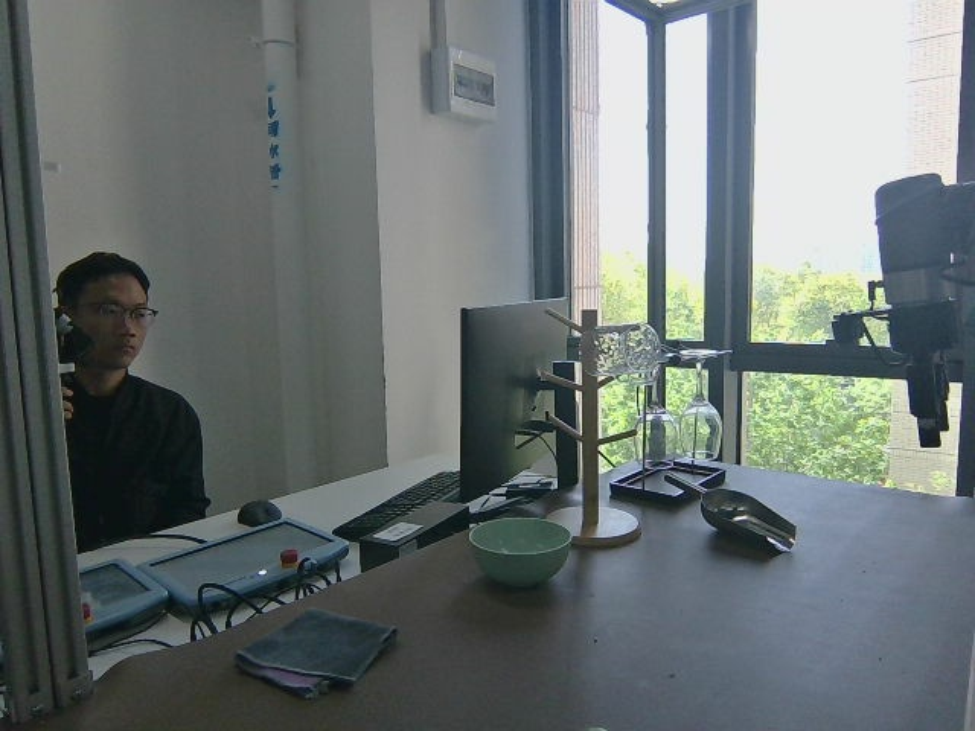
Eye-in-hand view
Grasp planning: width of the mint green cup? (Unit: meters)
About 0.119 m.
